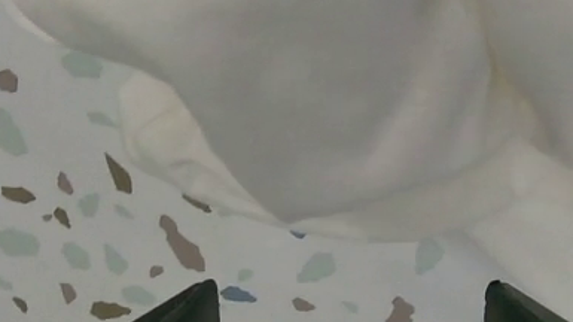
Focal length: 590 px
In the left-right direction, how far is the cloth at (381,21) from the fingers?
0.3 inches to the right
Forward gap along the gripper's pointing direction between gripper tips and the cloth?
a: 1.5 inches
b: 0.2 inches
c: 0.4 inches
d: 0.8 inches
a
